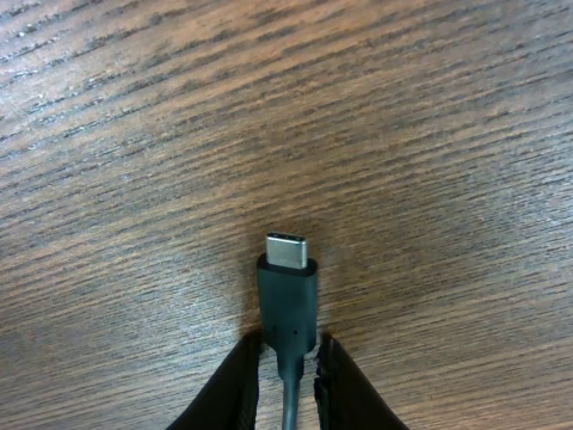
[request] If I'm looking through this camera, how far away is the surface at (310, 104)?
[reply] roughly 2.7 inches
[request] Less than 5 inches between the lens and the surface at (357, 243)?
[reply] yep
[request] Please tell me the depth of the surface at (140, 323) as seen from the camera.
[reply] roughly 3.6 inches
[request] I'm trying to figure out if the surface at (131, 329) or the surface at (299, 110) is closer to the camera. Which?
[reply] the surface at (299, 110)
[request] How far away does the surface at (10, 307) sit from the point where this was shot?
[reply] roughly 3.5 inches
[request] What's the depth of the surface at (133, 174) in this frame?
[reply] roughly 2.9 inches
[request] Distance, the surface at (131, 329) to the surface at (133, 174)?
[reply] roughly 1.6 inches
[request] Any idea how far the surface at (140, 323) is from the surface at (357, 243)?
[reply] roughly 2.1 inches
